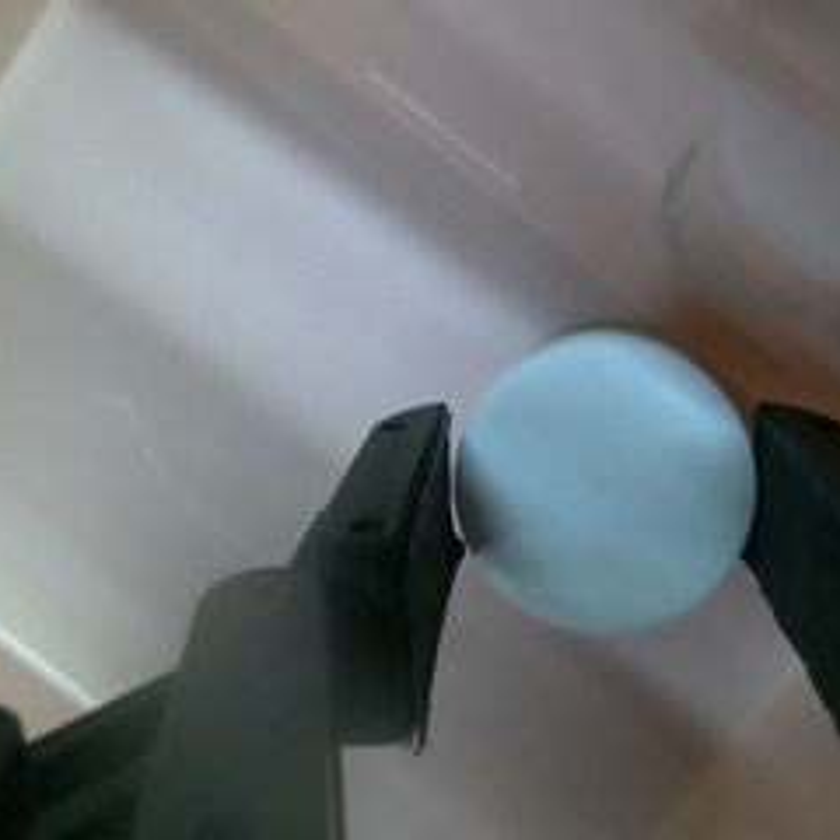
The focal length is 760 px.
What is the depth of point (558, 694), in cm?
16.3
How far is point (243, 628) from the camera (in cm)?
6.6
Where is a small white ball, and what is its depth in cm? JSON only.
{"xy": [603, 477], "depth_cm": 9.0}
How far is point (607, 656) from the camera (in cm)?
16.2
